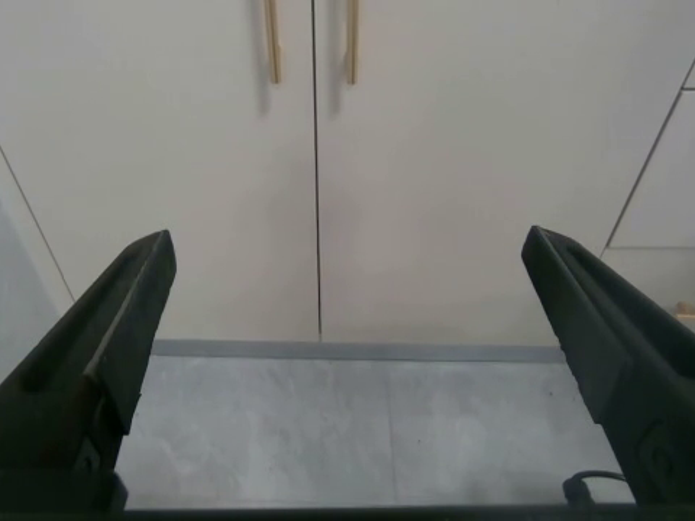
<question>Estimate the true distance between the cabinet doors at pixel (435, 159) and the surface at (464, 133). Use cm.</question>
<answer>Close to 4.5 cm.</answer>
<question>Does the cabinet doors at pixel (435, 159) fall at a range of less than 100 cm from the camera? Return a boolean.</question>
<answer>true</answer>
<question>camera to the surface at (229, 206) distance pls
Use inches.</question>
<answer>Roughly 24.9 in from the viewpoint.</answer>
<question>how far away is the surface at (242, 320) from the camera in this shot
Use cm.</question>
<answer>77.5 cm or so.</answer>
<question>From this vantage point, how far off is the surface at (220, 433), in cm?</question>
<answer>Approximately 79.1 cm.</answer>
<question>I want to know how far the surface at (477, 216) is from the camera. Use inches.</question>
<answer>25.6 in or so.</answer>
